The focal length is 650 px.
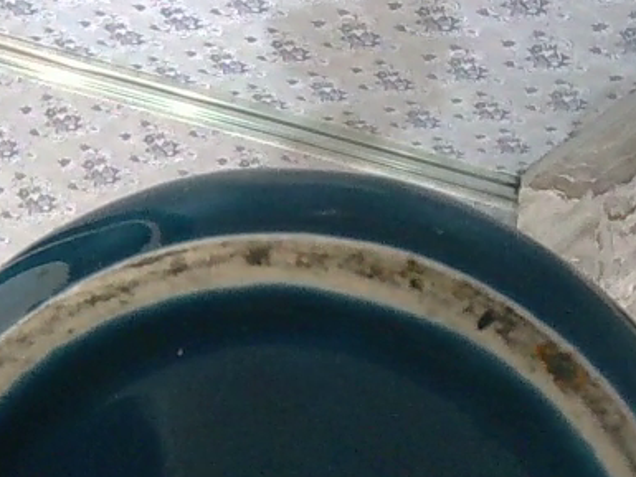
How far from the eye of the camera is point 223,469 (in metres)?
0.066

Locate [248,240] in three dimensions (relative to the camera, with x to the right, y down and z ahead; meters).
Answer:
(-0.007, 0.000, 0.062)

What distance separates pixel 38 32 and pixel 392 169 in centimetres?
49.4

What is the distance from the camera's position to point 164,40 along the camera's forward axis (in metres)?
0.775

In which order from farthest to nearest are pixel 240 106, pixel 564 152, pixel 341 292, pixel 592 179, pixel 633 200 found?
pixel 240 106 > pixel 564 152 > pixel 592 179 > pixel 633 200 > pixel 341 292

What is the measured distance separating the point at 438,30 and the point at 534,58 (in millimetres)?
111

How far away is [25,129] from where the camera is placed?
2.635 ft

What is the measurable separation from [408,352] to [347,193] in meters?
0.017

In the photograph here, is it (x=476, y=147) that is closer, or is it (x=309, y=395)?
(x=309, y=395)

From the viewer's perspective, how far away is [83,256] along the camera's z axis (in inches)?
2.46

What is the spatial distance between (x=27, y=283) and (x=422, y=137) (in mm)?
860

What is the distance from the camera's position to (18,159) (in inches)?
31.07

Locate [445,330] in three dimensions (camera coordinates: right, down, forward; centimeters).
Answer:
(1.2, 0.9, 6.2)

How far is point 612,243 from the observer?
687 mm

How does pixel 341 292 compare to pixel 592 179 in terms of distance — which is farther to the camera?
pixel 592 179

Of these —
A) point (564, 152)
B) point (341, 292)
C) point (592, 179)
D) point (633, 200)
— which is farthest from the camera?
point (564, 152)

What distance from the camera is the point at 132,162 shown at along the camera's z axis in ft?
2.722

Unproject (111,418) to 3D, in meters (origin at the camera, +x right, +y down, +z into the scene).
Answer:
(-0.022, 0.019, 0.066)

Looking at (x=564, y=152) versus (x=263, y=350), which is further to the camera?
(x=564, y=152)

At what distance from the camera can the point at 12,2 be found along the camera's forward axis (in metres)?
0.743

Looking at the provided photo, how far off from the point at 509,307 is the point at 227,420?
1.19 inches

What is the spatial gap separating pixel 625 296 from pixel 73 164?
0.650 metres

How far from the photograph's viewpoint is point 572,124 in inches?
32.19
